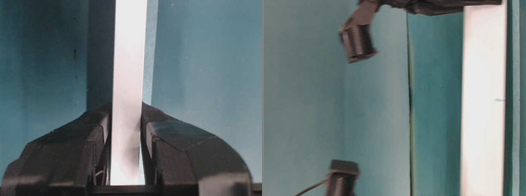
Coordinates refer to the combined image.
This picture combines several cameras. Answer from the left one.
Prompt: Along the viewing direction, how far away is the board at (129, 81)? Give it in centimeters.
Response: 12.6 cm or so.

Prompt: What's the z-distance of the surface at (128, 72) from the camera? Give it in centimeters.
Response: The surface at (128, 72) sits about 12.5 cm away.

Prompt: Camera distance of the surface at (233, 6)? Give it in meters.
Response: It's roughly 0.177 m from the lens.

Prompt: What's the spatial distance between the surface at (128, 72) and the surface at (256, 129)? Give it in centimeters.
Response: About 12.6 cm, straight-line.

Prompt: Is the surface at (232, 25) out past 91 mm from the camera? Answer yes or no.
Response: Yes.

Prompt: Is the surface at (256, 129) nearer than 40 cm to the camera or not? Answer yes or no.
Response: Yes.

